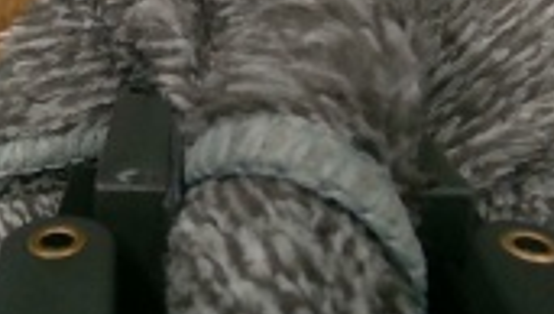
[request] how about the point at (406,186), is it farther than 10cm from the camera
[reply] No
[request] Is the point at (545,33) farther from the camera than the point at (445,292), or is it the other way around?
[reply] point at (545,33)
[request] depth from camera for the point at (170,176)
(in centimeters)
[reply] 7.7
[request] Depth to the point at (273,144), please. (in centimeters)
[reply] 7.5
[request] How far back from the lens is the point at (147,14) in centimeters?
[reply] 9.2
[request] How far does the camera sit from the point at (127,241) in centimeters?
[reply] 7.5
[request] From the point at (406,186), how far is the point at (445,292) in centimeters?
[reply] 1.2
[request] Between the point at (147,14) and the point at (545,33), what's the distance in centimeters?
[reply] 5.4
